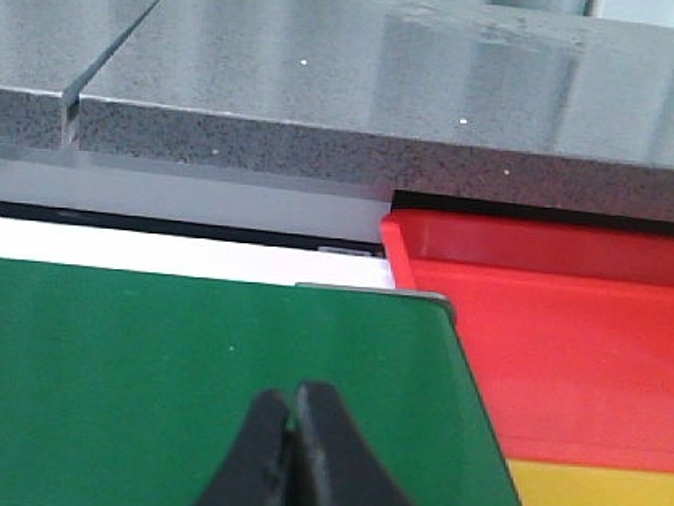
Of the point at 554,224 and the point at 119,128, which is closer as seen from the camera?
the point at 119,128

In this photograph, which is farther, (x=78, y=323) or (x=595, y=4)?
(x=595, y=4)

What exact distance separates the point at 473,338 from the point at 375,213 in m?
0.12

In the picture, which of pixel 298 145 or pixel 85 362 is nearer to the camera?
pixel 85 362

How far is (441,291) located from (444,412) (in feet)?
0.75

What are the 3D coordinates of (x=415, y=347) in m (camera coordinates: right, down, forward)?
(0.034, 0.041, 0.350)

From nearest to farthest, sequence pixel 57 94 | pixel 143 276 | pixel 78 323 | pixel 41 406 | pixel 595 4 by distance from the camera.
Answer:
pixel 41 406 → pixel 78 323 → pixel 143 276 → pixel 57 94 → pixel 595 4

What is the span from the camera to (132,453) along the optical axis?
0.877ft

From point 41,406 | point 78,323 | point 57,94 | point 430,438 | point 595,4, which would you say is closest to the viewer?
point 41,406

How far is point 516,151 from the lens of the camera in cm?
52.9

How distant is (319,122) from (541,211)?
0.17m

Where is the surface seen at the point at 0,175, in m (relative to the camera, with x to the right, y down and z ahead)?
(-0.231, -0.053, 0.538)

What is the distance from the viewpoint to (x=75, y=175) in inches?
21.27

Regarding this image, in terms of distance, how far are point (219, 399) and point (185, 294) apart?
74 mm

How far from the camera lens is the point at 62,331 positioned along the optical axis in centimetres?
32.0

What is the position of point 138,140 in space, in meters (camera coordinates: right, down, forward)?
(-0.130, -0.074, 0.515)

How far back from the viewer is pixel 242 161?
0.53 meters

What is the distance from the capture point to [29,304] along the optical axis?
0.33 metres

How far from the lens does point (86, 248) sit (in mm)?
522

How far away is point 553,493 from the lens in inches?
14.06

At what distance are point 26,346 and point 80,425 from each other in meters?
0.05

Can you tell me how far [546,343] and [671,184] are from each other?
0.14 meters

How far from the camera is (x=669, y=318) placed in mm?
552
